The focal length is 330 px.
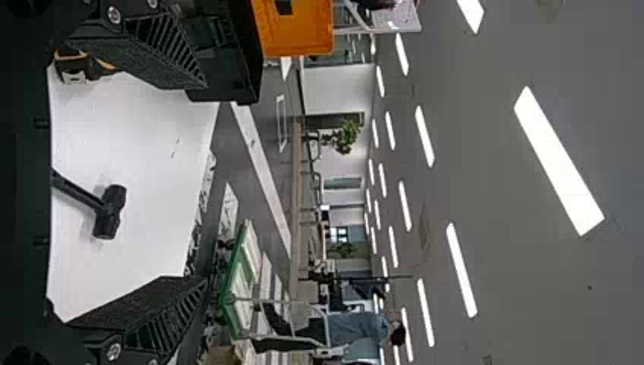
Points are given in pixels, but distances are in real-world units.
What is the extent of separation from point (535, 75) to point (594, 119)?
782 mm

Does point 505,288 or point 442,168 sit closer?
point 505,288

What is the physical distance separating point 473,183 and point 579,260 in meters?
1.896

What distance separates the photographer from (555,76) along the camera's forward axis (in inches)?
97.25

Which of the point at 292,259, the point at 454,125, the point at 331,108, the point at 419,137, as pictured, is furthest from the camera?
the point at 331,108

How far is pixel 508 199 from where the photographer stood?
3249mm

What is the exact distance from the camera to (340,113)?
10.791 meters

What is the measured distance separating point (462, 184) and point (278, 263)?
3259 mm

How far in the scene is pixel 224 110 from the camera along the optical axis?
3266mm

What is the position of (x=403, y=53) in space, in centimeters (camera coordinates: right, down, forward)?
(169.5, -283.2, 732.6)

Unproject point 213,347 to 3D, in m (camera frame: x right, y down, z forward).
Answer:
(-0.898, 1.315, 2.589)

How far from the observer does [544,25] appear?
2.576 m

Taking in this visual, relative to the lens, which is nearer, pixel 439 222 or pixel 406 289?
pixel 439 222

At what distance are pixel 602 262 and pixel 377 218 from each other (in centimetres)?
975.5

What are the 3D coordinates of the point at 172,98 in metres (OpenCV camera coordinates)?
(-0.300, -0.161, 0.637)

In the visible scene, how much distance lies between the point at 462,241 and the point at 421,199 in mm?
2085

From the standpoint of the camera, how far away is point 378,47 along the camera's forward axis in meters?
10.138

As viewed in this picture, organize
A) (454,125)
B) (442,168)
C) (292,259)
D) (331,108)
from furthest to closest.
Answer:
(331,108), (292,259), (442,168), (454,125)

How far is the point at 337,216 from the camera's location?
39.335 ft

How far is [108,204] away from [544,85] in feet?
10.119

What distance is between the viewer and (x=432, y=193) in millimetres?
5862

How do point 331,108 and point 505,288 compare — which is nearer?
point 505,288

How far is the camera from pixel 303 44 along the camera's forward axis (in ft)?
2.735
